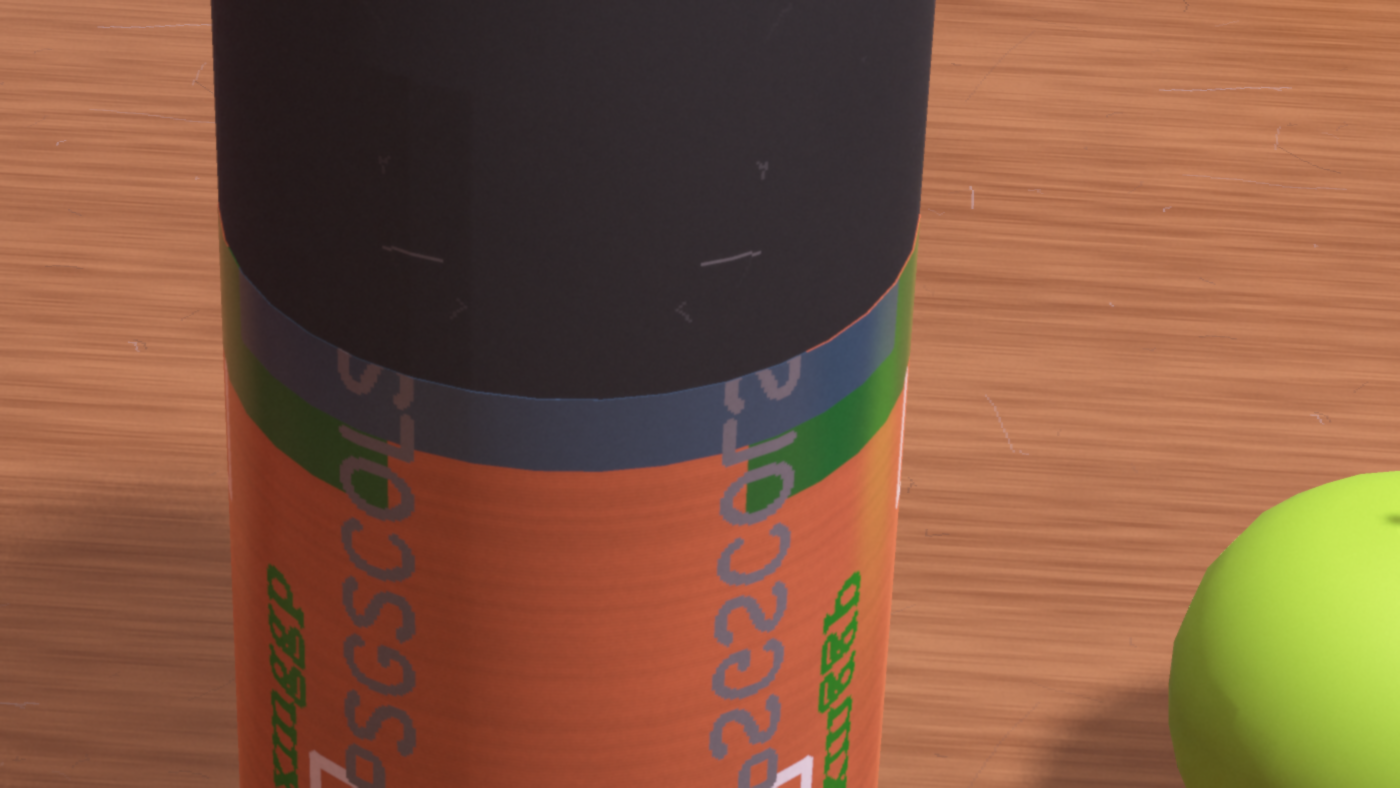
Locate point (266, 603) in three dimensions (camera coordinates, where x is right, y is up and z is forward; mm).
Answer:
(-48, -23, 480)

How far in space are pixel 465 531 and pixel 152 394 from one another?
250 millimetres

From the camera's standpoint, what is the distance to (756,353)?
1.460ft

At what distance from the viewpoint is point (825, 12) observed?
42.8 centimetres

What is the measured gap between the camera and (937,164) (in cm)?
75.7

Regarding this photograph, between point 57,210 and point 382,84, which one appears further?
point 57,210

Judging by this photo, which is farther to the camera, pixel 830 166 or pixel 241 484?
pixel 241 484

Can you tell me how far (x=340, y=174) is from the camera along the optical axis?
0.434 metres

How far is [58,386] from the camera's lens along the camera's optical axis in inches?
27.36

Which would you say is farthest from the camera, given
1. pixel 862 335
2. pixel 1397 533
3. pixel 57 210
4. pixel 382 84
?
pixel 57 210

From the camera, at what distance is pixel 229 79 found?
1.466 ft

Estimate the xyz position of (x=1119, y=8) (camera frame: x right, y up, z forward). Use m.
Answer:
(0.077, 0.071, 0.802)

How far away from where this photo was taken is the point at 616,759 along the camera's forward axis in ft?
1.543

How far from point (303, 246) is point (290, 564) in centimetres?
4.4

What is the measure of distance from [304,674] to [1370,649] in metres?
0.158

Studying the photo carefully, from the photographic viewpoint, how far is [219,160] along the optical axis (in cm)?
46.1

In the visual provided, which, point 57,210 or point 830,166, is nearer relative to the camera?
point 830,166

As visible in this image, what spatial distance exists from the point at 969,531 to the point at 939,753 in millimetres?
53

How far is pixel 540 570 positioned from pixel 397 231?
0.042m

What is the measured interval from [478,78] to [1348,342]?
32.4cm

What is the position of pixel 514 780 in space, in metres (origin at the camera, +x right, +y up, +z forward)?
(-0.020, -0.042, 0.472)

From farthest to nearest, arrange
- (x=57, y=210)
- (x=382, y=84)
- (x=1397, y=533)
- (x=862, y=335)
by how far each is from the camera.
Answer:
(x=57, y=210) > (x=1397, y=533) > (x=862, y=335) > (x=382, y=84)

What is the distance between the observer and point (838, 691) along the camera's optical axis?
48.5 cm
